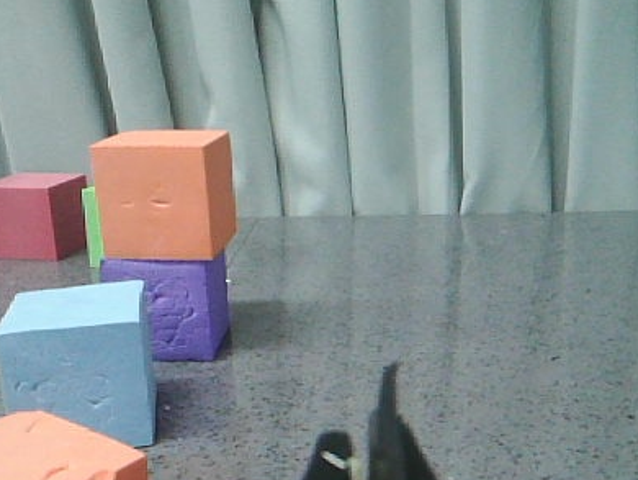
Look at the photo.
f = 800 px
- Which is closer to where the photo was taken from, the point at column 534, row 135 or the point at column 56, row 408?
- That would be the point at column 56, row 408.
- Guess how far the point at column 488, row 217 is from the lens.
- Somewhere near 755 mm.
- Estimate the distance between the camera and the point at column 293, row 349.
- Close to 465 mm.
- How much more remote from the camera is the point at column 530, row 135 than the point at column 308, row 439?
- 382 mm farther.
- How far back from the lens is the point at column 67, row 466?
- Approximately 238 mm.
